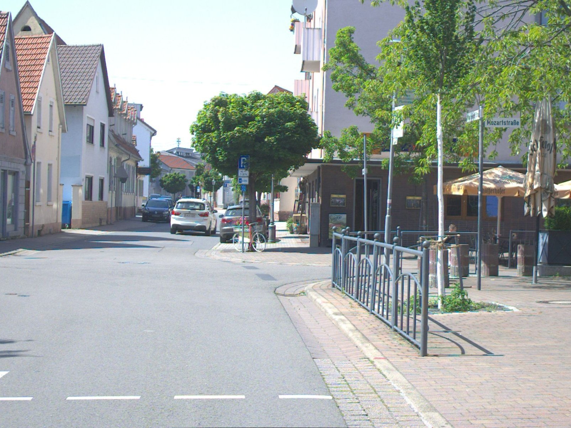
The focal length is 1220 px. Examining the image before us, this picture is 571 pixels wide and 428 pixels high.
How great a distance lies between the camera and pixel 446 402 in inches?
345

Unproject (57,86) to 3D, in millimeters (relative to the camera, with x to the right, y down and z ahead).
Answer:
(-8925, -4959, 47659)

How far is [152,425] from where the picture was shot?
25.7ft

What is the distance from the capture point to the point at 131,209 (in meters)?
76.2

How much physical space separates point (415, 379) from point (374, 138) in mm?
24513

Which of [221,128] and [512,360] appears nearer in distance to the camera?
[512,360]

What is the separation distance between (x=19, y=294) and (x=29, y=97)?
953 inches

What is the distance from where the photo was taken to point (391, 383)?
9.78 metres

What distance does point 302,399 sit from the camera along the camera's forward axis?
891 centimetres

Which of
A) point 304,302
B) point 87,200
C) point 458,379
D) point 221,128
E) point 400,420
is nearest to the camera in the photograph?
point 400,420

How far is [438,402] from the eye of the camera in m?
8.91

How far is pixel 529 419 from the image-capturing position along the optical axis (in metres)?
8.03

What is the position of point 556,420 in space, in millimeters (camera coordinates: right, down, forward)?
(1760, 1333, 7972)

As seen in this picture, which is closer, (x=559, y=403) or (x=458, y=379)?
(x=559, y=403)

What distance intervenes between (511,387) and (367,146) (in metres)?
26.9

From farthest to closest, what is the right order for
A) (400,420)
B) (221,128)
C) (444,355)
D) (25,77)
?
(25,77) → (221,128) → (444,355) → (400,420)

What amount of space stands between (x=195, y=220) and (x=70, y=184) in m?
5.84

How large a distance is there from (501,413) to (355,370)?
2.54 m

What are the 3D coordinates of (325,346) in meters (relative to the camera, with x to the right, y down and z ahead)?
(0.41, 1.35, 12.55)

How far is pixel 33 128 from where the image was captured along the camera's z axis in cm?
4349

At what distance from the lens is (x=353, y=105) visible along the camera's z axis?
40764mm

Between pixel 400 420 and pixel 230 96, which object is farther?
pixel 230 96

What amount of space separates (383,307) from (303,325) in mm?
1700
